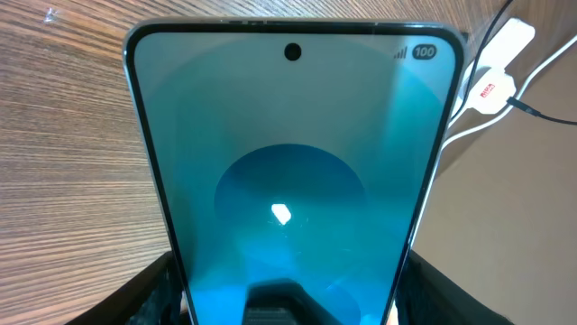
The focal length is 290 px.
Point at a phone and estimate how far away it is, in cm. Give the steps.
Pixel: (293, 108)
Endpoints: (152, 171), (433, 171)
Size in the image = 433 - 152 = 281 px
True size ≈ 7.1 cm
Distance from the camera = focal length · true size / size in the image = 290 · 7.1 / 281 = 7.3 cm
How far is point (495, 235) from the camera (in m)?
0.702
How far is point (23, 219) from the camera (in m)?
0.163
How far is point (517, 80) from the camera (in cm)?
56.0
